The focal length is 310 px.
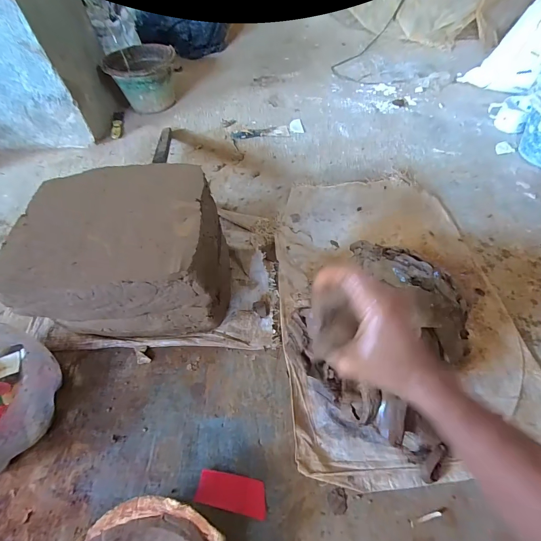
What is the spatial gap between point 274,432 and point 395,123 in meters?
1.003

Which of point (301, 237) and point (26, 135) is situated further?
point (26, 135)

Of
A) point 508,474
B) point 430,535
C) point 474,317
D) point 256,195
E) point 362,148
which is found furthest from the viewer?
point 362,148

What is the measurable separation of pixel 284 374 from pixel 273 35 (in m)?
1.633

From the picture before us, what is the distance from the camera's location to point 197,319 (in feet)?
1.807

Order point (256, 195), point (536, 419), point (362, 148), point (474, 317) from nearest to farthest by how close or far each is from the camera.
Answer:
point (536, 419) → point (474, 317) → point (256, 195) → point (362, 148)

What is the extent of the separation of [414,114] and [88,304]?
1.134m

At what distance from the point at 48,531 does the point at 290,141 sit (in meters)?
1.042

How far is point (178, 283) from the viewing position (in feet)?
1.496

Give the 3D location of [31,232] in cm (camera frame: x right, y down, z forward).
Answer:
(-37.6, -6.0, 49.2)

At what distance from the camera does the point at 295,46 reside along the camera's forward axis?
1468 mm

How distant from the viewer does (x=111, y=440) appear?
530 millimetres

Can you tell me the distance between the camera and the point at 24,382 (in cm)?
47.0

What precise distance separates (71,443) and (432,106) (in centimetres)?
137.4

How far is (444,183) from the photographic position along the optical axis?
85.3 centimetres

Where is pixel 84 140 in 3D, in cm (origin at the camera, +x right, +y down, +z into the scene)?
(-60.2, -42.4, 101.4)

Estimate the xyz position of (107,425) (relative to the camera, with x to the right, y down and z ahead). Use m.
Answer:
(-0.286, 0.271, 0.546)

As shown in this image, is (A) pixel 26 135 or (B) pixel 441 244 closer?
(B) pixel 441 244

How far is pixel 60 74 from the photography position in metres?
0.873

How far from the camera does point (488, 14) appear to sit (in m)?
1.279

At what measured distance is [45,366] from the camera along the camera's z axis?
51.7 centimetres

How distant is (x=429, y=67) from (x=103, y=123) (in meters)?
1.277
